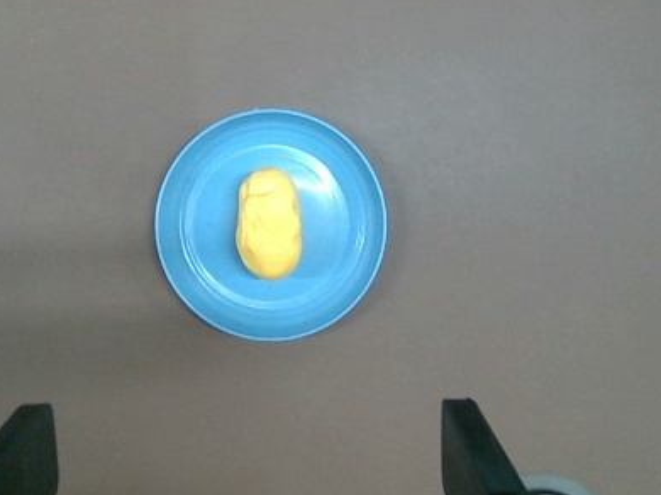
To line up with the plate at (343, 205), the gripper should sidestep right.
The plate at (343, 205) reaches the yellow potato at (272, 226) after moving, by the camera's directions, 0.06 metres to the left, 0.01 metres down and 0.05 metres back.
